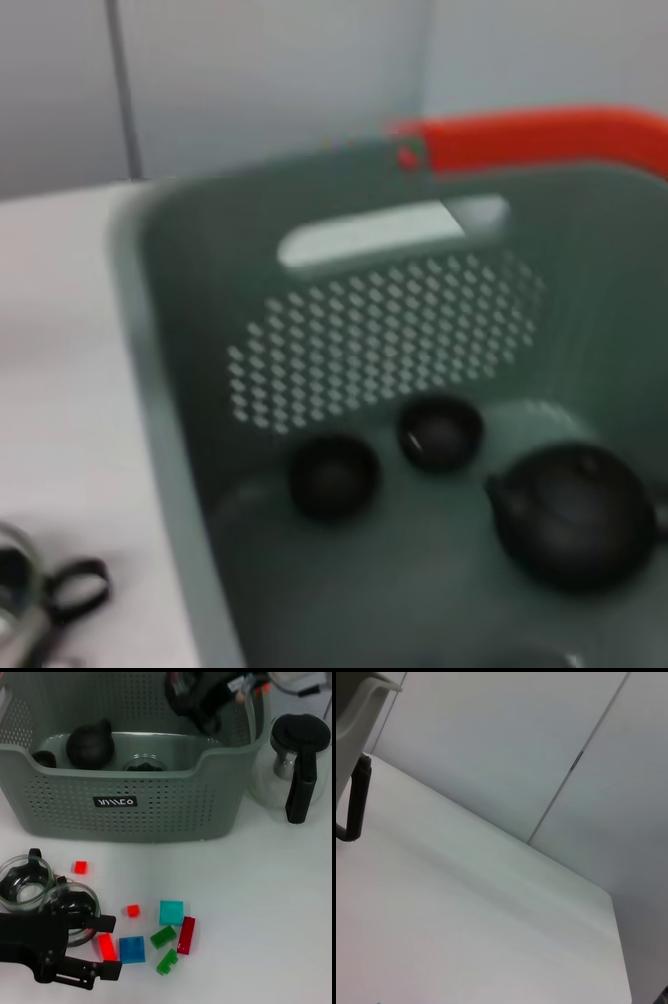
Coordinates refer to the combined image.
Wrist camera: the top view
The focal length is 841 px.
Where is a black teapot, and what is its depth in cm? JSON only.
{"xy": [575, 516], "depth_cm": 40.7}
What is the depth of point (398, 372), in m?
0.450
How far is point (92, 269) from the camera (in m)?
0.571
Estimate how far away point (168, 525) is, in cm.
24.7
